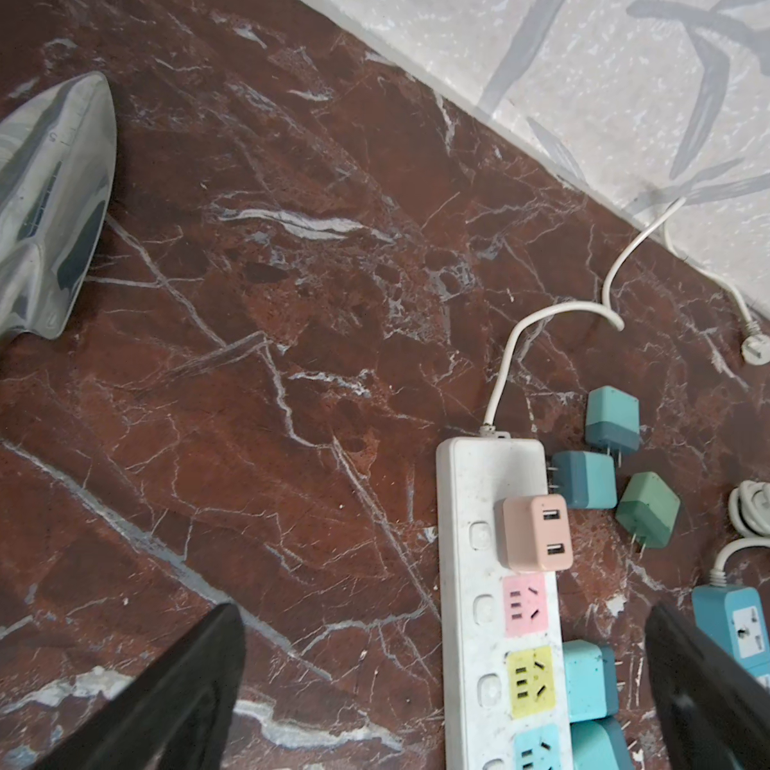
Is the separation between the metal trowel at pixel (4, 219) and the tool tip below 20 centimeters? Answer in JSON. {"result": false}
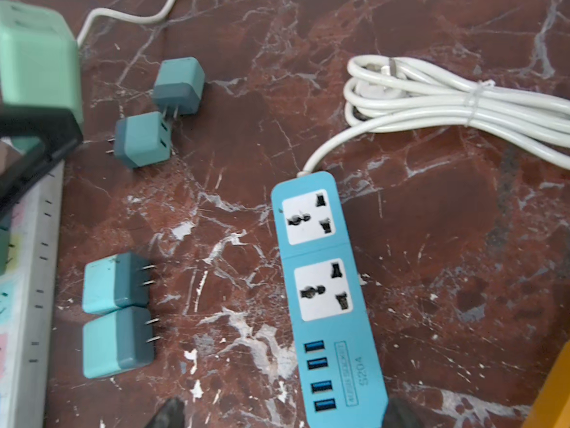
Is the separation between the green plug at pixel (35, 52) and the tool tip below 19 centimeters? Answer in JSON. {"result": true}
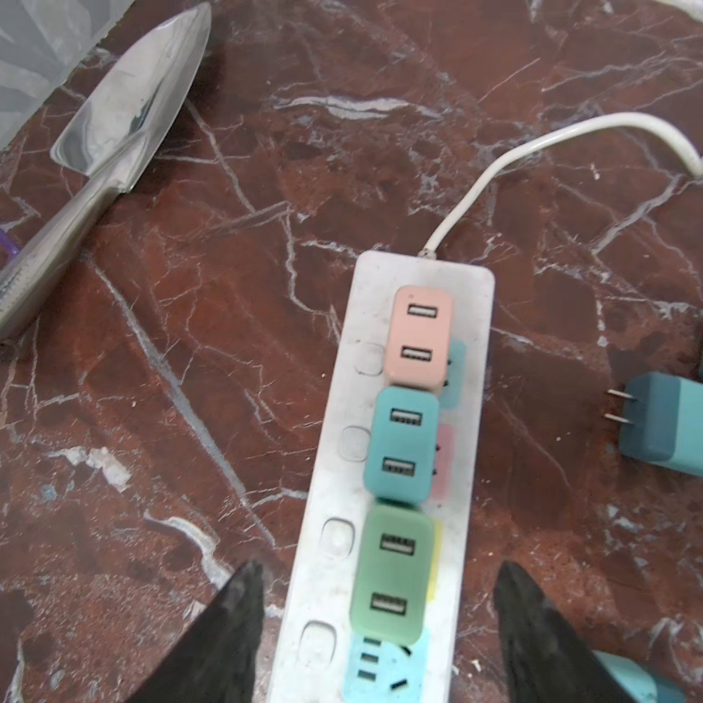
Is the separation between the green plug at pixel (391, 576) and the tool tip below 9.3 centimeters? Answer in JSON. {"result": true}
